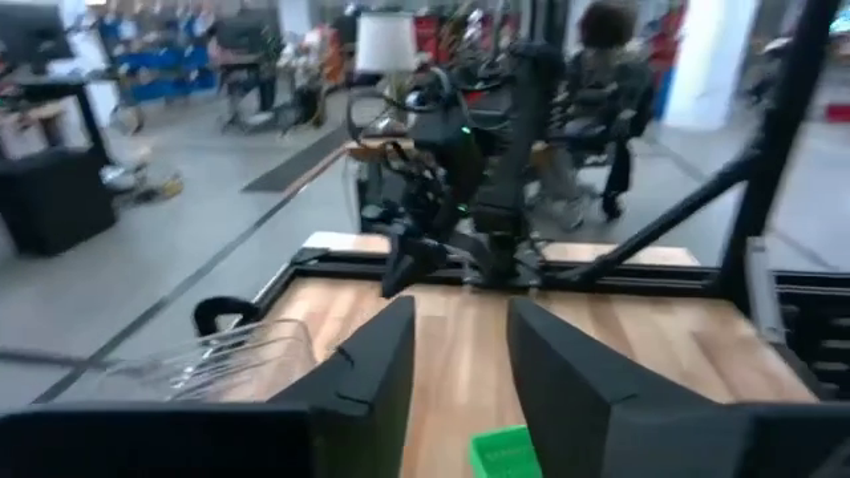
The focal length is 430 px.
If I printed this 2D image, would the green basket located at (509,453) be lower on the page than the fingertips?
yes
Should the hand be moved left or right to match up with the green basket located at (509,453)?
right
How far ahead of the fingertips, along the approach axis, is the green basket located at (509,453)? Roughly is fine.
approx. 20 cm
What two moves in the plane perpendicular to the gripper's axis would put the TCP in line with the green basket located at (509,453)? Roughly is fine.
right by 6 cm / down by 26 cm
